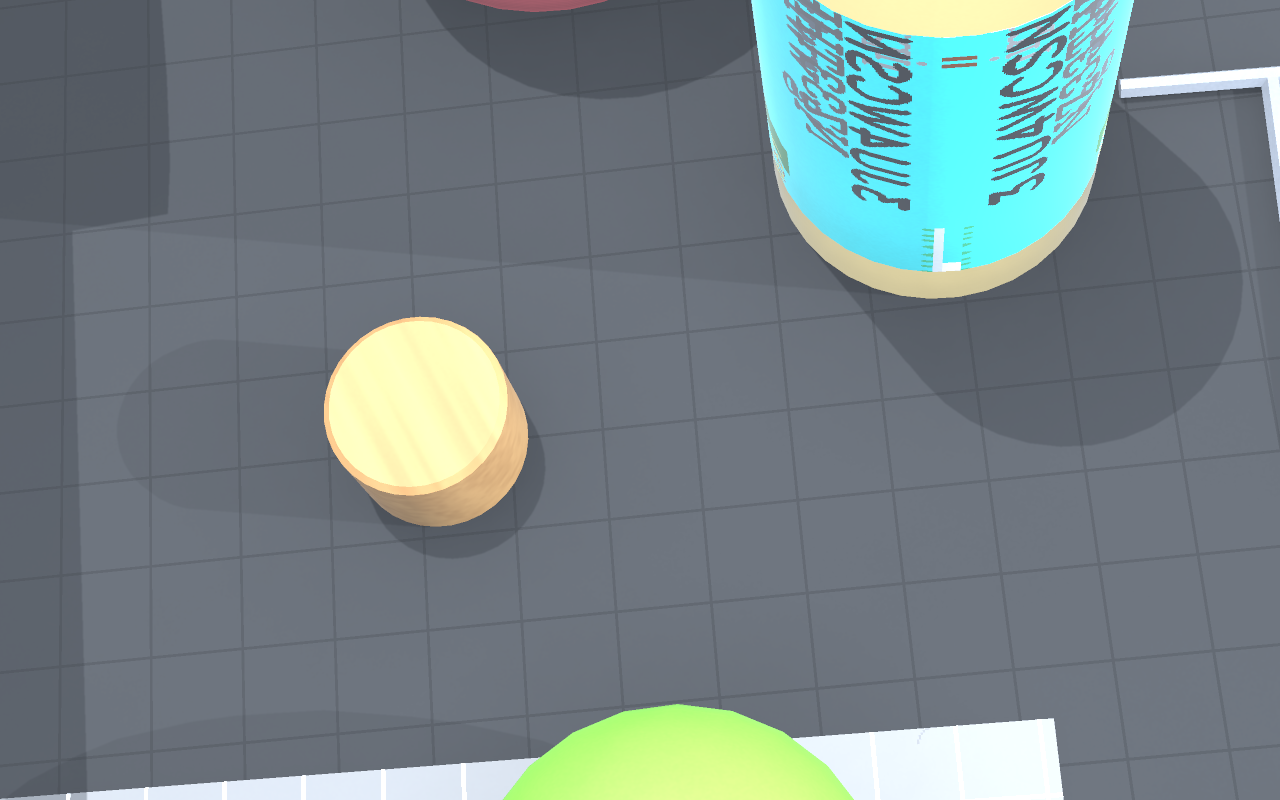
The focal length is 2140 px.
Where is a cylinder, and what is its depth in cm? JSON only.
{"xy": [426, 421], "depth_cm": 40.1}
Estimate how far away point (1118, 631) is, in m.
0.400
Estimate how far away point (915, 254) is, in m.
0.403
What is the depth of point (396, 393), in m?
0.403
